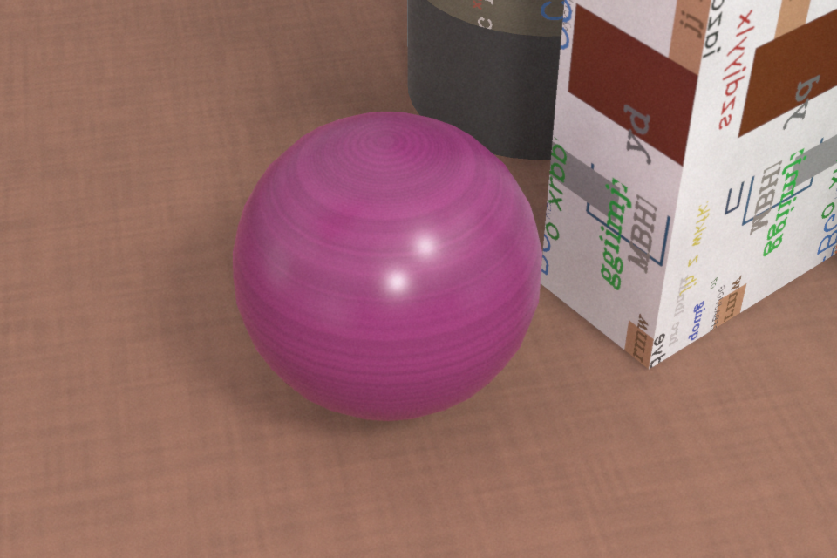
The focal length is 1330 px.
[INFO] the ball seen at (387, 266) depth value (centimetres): 25.5
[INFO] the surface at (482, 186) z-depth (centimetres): 26.7
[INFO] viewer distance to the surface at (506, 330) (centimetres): 27.1
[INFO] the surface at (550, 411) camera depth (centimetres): 30.3
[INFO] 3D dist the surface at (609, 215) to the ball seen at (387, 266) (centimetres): 6.6
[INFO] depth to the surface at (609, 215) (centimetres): 29.9
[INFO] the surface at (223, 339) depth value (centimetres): 31.9
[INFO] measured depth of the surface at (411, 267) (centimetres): 25.6
